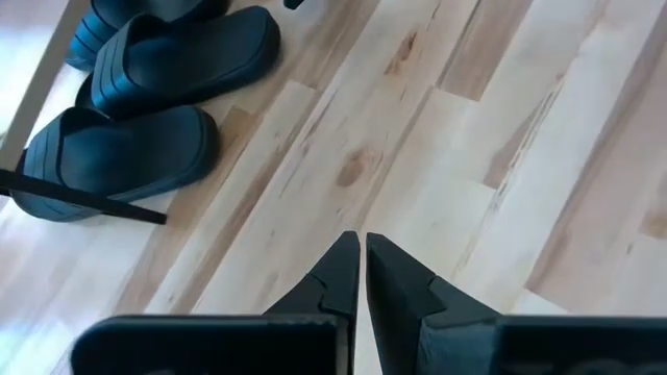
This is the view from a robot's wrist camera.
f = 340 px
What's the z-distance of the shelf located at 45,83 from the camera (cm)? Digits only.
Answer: 22.6
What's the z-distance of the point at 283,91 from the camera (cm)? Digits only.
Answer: 34.4
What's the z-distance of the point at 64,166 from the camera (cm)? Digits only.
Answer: 37.6
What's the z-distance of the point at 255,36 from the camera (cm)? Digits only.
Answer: 34.3
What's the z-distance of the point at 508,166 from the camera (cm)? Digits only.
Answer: 26.2
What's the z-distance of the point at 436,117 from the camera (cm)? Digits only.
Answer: 29.0
